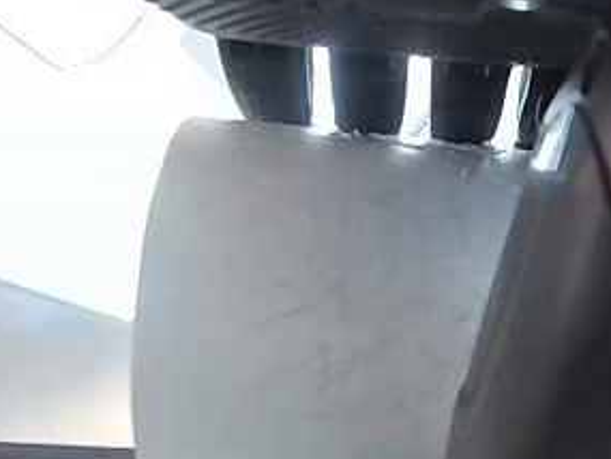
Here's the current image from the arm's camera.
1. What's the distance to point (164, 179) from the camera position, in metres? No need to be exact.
Roughly 0.11 m from the viewpoint.
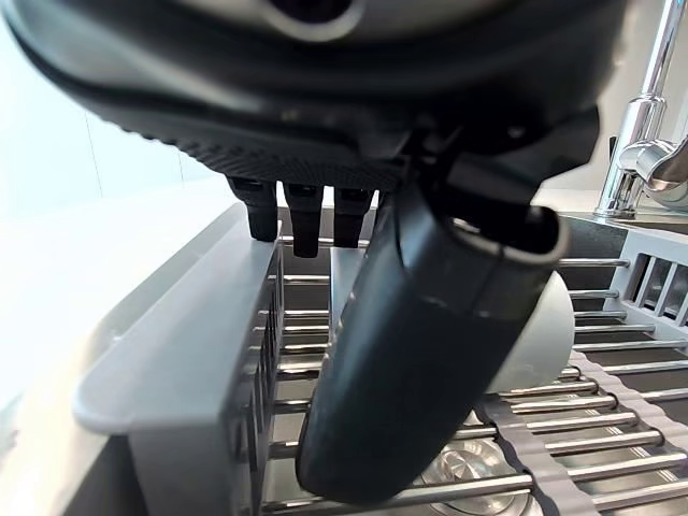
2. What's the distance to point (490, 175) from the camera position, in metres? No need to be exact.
Roughly 0.06 m from the viewpoint.
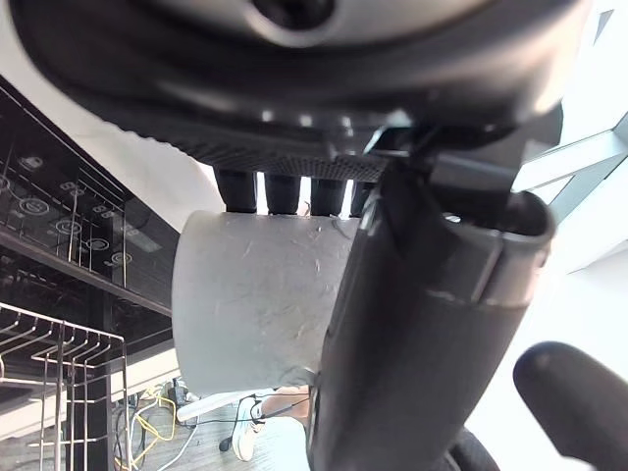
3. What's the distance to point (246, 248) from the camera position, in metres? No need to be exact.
Roughly 0.11 m from the viewpoint.
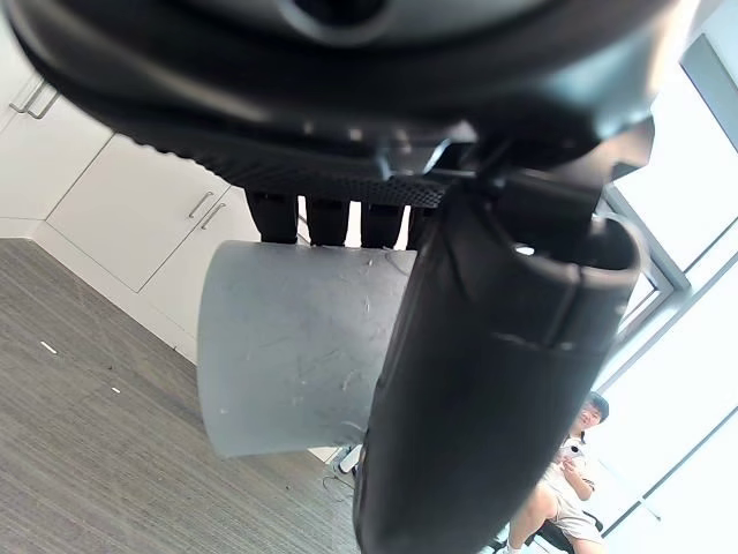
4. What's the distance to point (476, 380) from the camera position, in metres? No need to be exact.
Roughly 0.06 m from the viewpoint.
